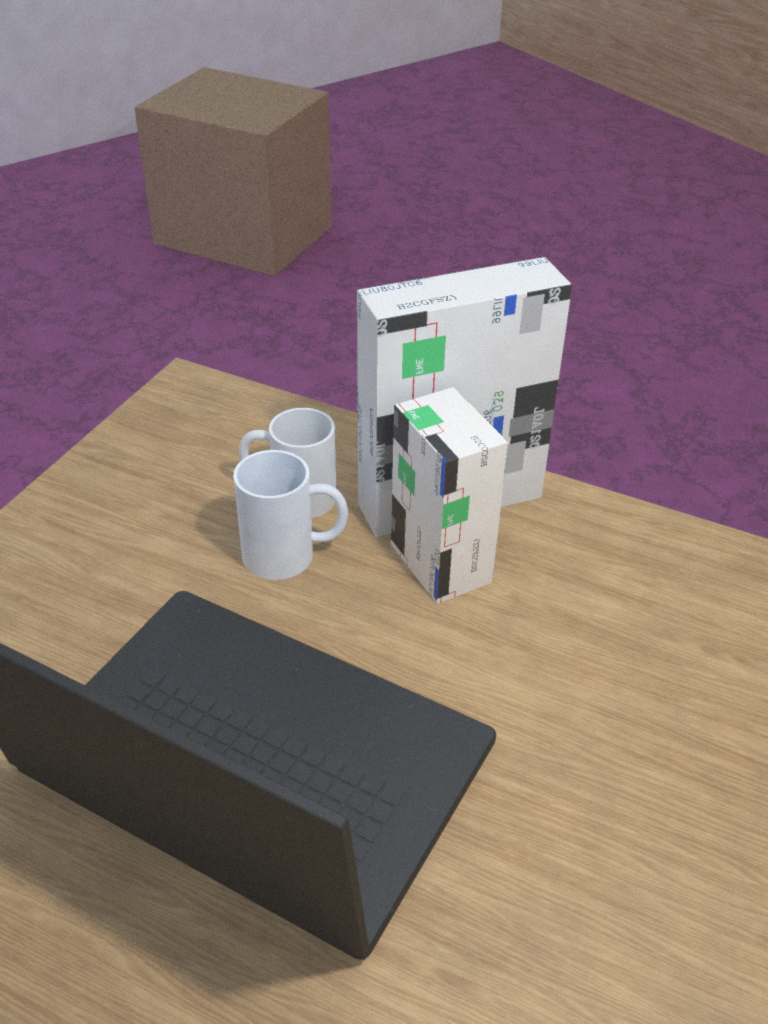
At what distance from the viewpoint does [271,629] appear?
40.19 inches

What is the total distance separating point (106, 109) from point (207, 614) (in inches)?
136.36

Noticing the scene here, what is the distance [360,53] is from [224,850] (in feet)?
14.195

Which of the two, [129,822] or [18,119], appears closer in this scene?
[129,822]

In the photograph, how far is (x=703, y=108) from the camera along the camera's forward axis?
4170 millimetres

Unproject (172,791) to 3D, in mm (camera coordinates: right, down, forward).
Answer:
(-145, 191, 739)

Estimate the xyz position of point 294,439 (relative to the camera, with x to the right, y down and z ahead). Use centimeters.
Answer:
(-9.6, -7.8, 116.4)

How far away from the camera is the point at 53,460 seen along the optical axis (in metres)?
2.631

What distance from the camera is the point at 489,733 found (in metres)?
0.934

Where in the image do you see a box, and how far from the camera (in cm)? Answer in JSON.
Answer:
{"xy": [468, 352], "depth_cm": 101.9}

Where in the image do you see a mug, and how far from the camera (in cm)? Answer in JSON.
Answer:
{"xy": [280, 517], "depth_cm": 103.3}

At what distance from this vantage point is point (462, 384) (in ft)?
3.417

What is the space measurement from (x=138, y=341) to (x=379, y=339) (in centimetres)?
219.1

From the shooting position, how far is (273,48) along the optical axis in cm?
426.6

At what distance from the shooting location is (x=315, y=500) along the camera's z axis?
3.749 feet

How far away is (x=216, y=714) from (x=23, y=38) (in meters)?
3.442

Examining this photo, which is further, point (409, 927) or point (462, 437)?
point (462, 437)

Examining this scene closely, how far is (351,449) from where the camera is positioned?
49.05 inches

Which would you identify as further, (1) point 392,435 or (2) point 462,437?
(1) point 392,435
